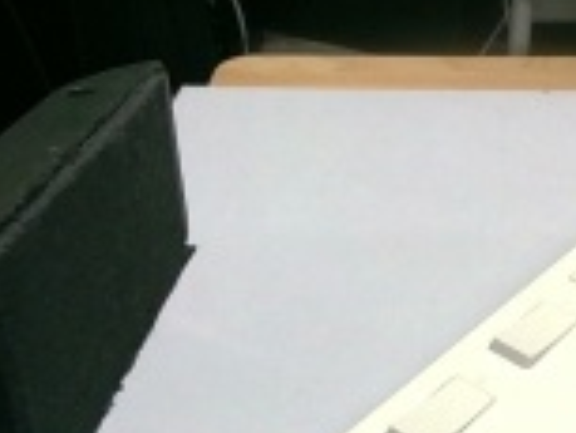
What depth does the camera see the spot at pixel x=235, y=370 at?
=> About 27.5 cm
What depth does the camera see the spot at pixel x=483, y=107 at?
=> About 43.2 cm
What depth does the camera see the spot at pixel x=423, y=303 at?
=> About 29.6 cm
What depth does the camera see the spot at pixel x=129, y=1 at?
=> About 148.7 cm
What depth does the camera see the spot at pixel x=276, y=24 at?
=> About 222.8 cm
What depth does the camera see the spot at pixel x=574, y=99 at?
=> About 43.6 cm
